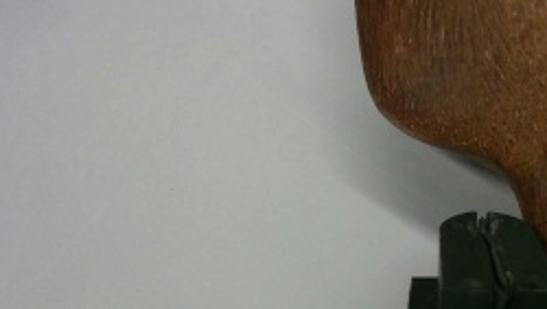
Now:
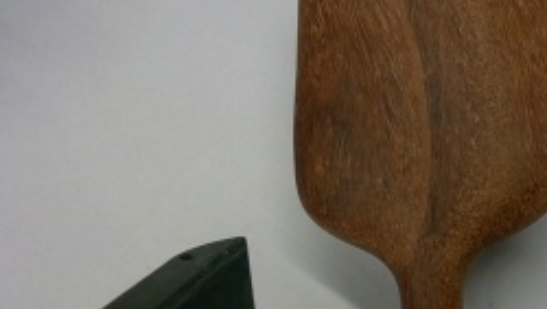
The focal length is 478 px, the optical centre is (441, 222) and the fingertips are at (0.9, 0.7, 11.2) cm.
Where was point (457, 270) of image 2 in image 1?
out of view
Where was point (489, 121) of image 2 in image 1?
out of view
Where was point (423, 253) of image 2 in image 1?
out of view
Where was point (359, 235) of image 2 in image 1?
[463, 132]
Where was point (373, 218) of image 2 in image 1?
[481, 106]
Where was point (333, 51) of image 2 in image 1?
out of view
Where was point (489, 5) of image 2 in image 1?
out of view
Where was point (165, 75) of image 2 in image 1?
out of view
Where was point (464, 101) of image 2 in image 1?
out of view
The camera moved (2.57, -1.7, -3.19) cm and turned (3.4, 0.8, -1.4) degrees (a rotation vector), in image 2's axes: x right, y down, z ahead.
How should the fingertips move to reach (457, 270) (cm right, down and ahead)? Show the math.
Match in image 1: out of view, so can't triangulate
Estimated depth ≈ 12.7 cm
Right of the camera = (x - centre x) · depth / focal length = (457 - 441) · 12.7 / 478 = 0.4 cm
Down from the camera = (y - centre y) · depth / focal length = (270 - 222) · 12.7 / 478 = 1.3 cm
Offset = (right, down, depth) - fingertips = (0.4, 1.3, 12.7) - (0.9, 0.7, 11.2) = (-0.5, 0.6, 1.5) cm
Would the fingertips close on that exact spot? maybe
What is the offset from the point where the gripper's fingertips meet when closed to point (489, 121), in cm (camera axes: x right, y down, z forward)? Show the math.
Match in image 1: out of view, so can't triangulate
Estimated depth ≈ 13.1 cm
Right of the camera = (x - centre x) · depth / focal length = (489 - 441) · 13.1 / 478 = 1.3 cm
Down from the camera = (y - centre y) · depth / focal length = (121 - 222) · 13.1 / 478 = -2.8 cm
Offset = (right, down, depth) - fingertips = (1.3, -2.8, 13.1) - (0.9, 0.7, 11.2) = (0.4, -3.5, 1.9) cm
Would the fingertips close on that exact spot? no
